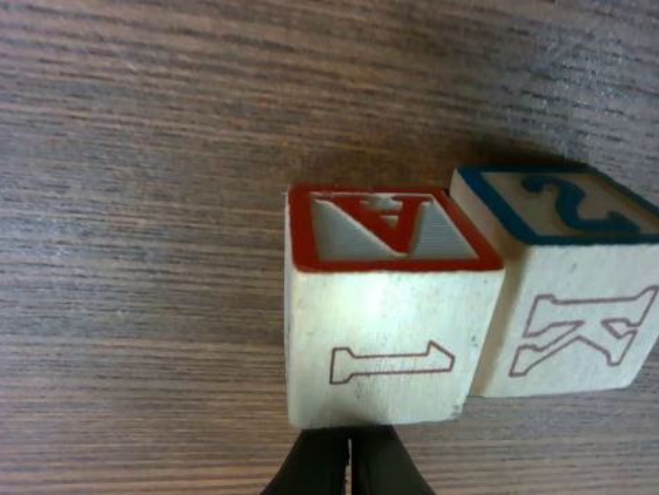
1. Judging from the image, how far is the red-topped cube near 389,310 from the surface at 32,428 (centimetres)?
approx 10 centimetres
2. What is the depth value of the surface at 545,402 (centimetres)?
That's 12 centimetres.
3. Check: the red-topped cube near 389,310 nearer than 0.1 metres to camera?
yes
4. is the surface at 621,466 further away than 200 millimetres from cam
no
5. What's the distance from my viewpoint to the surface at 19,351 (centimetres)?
Somewhere near 10 centimetres.
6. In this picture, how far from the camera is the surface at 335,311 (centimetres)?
Estimated at 6 centimetres.
